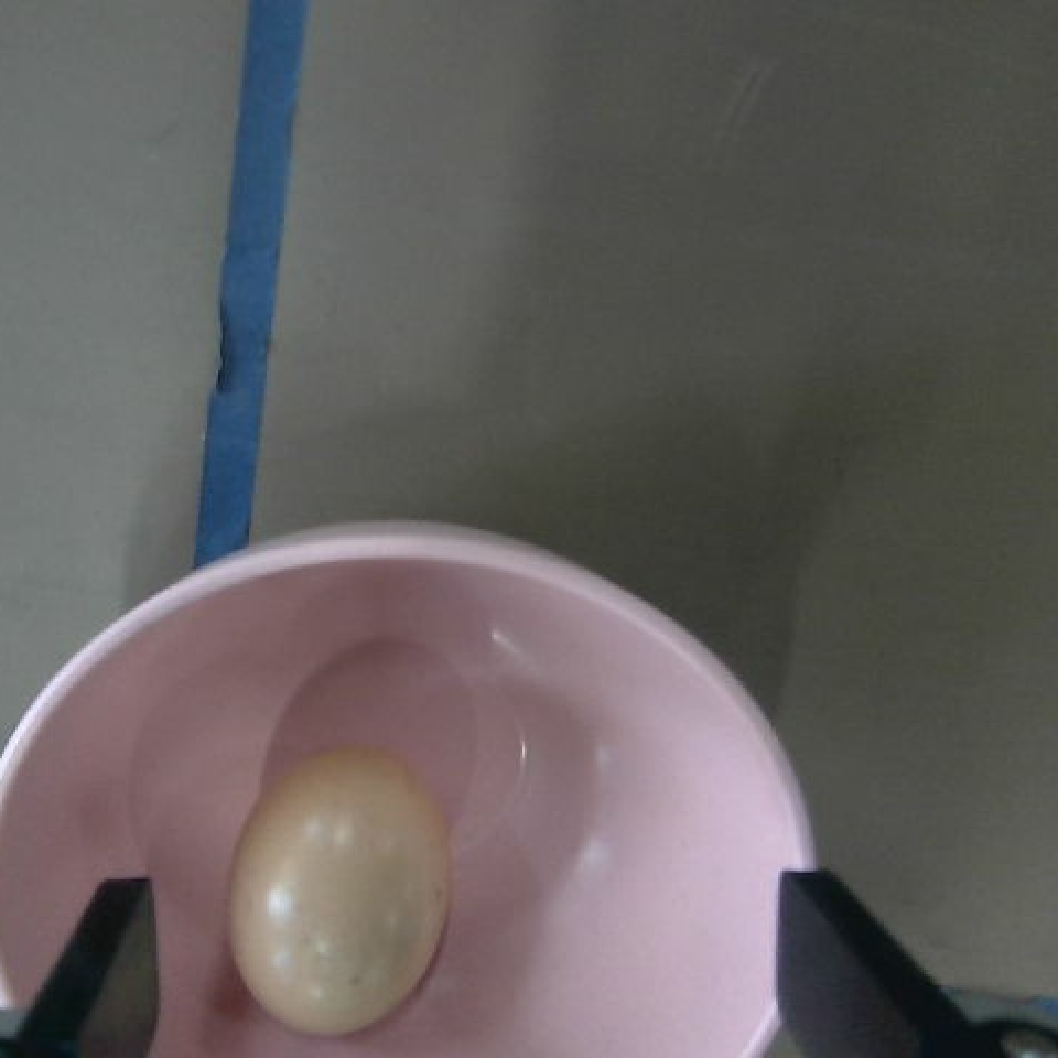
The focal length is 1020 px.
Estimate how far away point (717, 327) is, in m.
0.190
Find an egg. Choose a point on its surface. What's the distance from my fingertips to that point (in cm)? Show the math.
Where the fingertips would meet: pixel (457, 898), depth ≈ 16.0 cm
Egg: pixel (340, 889), depth ≈ 19.3 cm
Forward = object depth − fingertip depth = 19.3 − 16.0 = 3.3 cm
Right of the fingertips ≈ -2.0 cm
Down from the fingertips ≈ 1.0 cm
Straight-line distance = √(forward² + right² + down²) = √(3.3² + (-2.0)² + 1.0²) = 4.0 cm
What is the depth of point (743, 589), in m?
0.206
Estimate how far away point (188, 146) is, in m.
0.181
